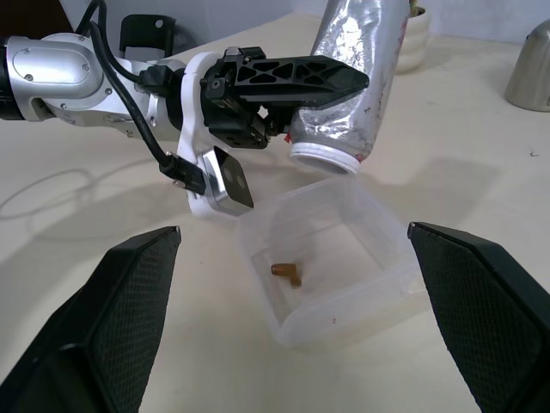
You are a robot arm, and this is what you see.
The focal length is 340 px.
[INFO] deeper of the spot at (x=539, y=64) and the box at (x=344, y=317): The spot at (x=539, y=64).
